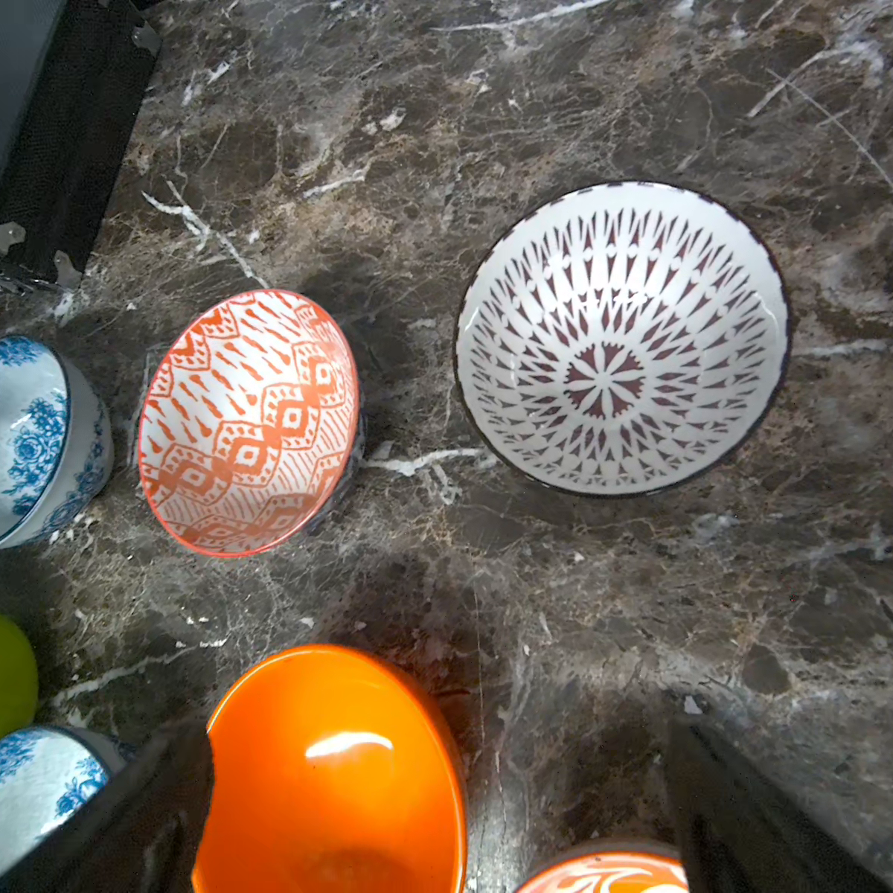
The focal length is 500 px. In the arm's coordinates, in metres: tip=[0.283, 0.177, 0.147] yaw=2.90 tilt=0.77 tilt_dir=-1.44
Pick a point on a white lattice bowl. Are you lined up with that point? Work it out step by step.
White lattice bowl: at (619, 348)
Going straight down, the gripper lands at: (537, 659)
Offset right in the image ≈ 0.044 m
Offset up in the image ≈ 0.126 m
Image right, in the arm's axes = (cos(yaw), sin(yaw)) = (cos(2.90), sin(2.90)) = (-0.971, 0.239)
Image up, in the arm's axes = (-sin(yaw), cos(yaw)) = (-0.239, -0.971)
Move = offset right · image right + offset up · image up = 0.044 · (-0.971, 0.239) + 0.126 · (-0.239, -0.971) = (-0.073, -0.112) m
New position = tip + move = (0.283, 0.177) + (-0.073, -0.112) = (0.210, 0.065) m
Length of the move = √((-0.073)² + (-0.112)²) = 0.134 m
Lined up (within 0.02 m)? 0.134 ≥ 0.02, so no
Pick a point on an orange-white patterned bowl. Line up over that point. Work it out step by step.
Orange-white patterned bowl: at (247, 444)
Going straight down, the gripper lands at: (537, 659)
Offset right in the image ≈ -0.149 m
Offset up in the image ≈ 0.097 m
Image right, in the arm's axes = (cos(yaw), sin(yaw)) = (cos(2.90), sin(2.90)) = (-0.971, 0.239)
Image up, in the arm's axes = (-sin(yaw), cos(yaw)) = (-0.239, -0.971)
Move = offset right · image right + offset up · image up = -0.149 · (-0.971, 0.239) + 0.097 · (-0.239, -0.971) = (0.121, -0.130) m
New position = tip + move = (0.283, 0.177) + (0.121, -0.130) = (0.404, 0.047) m
Length of the move = √(0.121² + (-0.130)²) = 0.178 m
Lined up already (within 0.02 m)? 0.178 ≥ 0.02, so no
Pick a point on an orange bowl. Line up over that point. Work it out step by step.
Orange bowl: at (336, 807)
Going straight down, the gripper lands at: (537, 659)
Offset right in the image ≈ -0.088 m
Offset up in the image ≈ -0.061 m
Image right, in the arm's axes = (cos(yaw), sin(yaw)) = (cos(2.90), sin(2.90)) = (-0.971, 0.239)
Image up, in the arm's axes = (-sin(yaw), cos(yaw)) = (-0.239, -0.971)
Move = offset right · image right + offset up · image up = -0.088 · (-0.971, 0.239) + (-0.061) · (-0.239, -0.971) = (0.100, 0.038) m
New position = tip + move = (0.283, 0.177) + (0.100, 0.038) = (0.383, 0.215) m
Length of the move = √(0.100² + 0.038²) = 0.107 m
Lined up already (within 0.02 m)? 0.107 ≥ 0.02, so no
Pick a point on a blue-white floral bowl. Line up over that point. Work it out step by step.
Blue-white floral bowl: at (14, 466)
Going straight down, the gripper lands at: (537, 659)
Offset right in the image ≈ -0.309 m
Offset up in the image ≈ 0.094 m
Image right, in the arm's axes = (cos(yaw), sin(yaw)) = (cos(2.90), sin(2.90)) = (-0.971, 0.239)
Image up, in the arm's axes = (-sin(yaw), cos(yaw)) = (-0.239, -0.971)
Move = offset right · image right + offset up · image up = -0.309 · (-0.971, 0.239) + 0.094 · (-0.239, -0.971) = (0.278, -0.165) m
New position = tip + move = (0.283, 0.177) + (0.278, -0.165) = (0.561, 0.012) m
Length of the move = √(0.278² + (-0.165)²) = 0.323 m
Lined up already (within 0.02 m)? 0.323 ≥ 0.02, so no
